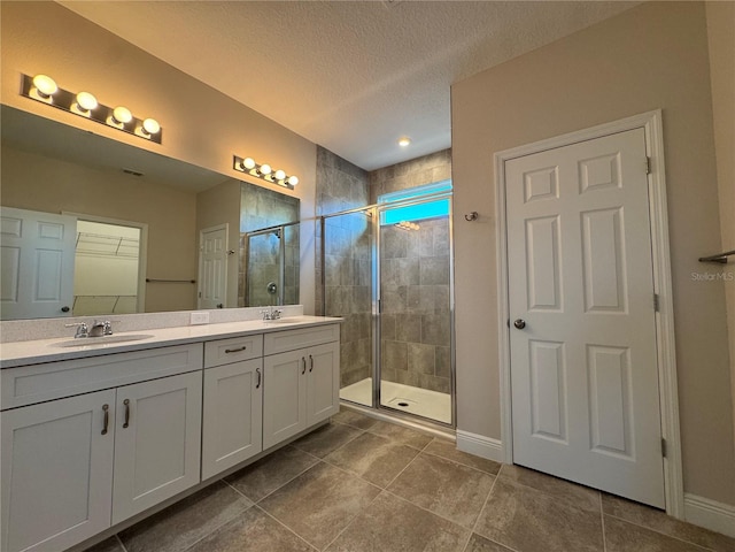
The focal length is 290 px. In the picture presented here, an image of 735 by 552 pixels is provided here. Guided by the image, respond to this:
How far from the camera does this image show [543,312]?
1750 millimetres

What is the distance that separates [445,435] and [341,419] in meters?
0.89

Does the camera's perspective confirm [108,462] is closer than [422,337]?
Yes

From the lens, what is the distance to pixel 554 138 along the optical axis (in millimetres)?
1732

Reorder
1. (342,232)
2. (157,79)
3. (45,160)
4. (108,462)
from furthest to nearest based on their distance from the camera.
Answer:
(342,232), (157,79), (45,160), (108,462)

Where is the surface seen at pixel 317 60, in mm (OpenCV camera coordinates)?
(-337, -1453, 1938)

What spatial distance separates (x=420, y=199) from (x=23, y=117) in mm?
2454

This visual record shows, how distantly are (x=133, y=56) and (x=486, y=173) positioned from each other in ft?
7.82

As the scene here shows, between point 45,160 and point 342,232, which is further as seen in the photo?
point 342,232

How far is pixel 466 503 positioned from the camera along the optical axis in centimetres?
150

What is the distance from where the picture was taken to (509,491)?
159 centimetres

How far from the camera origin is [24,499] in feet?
3.35

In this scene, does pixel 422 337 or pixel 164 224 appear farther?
pixel 422 337

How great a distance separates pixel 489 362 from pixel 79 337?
2.36 m

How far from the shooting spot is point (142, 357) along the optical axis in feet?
4.29

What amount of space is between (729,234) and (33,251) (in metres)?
3.34

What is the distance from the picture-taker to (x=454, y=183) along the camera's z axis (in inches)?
82.2

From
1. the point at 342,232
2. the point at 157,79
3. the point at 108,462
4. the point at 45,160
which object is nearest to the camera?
the point at 108,462

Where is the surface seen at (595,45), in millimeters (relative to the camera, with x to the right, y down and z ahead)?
(1313, -1327, 1655)

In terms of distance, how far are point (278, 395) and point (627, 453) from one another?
1994 millimetres

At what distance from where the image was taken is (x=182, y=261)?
202cm

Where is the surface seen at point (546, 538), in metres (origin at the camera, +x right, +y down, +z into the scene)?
(0.80, 1.18, 1.29)

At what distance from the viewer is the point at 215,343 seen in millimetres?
1562
